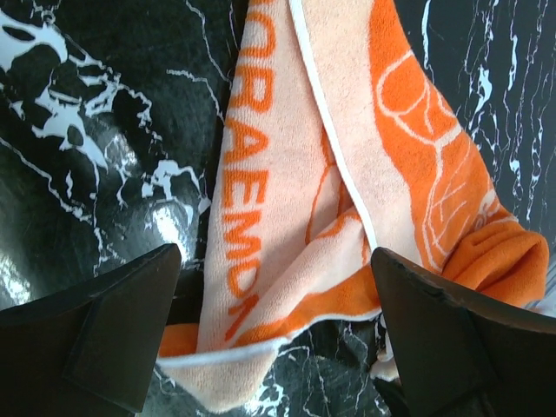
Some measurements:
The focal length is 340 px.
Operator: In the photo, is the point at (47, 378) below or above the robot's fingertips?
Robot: In the photo, the point at (47, 378) is below the robot's fingertips.
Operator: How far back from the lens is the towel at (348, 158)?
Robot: I'd say 230 mm.
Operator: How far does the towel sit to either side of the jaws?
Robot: 49 mm right, roughly.
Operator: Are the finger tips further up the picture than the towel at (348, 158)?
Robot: No.
